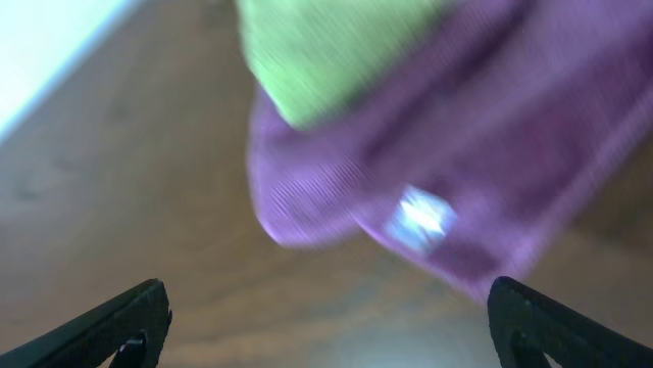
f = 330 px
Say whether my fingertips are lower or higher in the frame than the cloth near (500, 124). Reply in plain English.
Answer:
In the frame, the fingertips appear lower than the cloth near (500, 124).
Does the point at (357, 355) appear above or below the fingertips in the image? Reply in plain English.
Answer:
In the image, the point at (357, 355) is below the fingertips.
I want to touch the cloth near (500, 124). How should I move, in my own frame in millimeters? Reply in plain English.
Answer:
In the tool frame, the cloth near (500, 124) is offset from the fingertips by 78 millimeters to the right, 34 millimeters up and 73 millimeters forward.
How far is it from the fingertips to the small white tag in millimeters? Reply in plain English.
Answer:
From the end effector fingertips to the small white tag it is 87 millimeters.
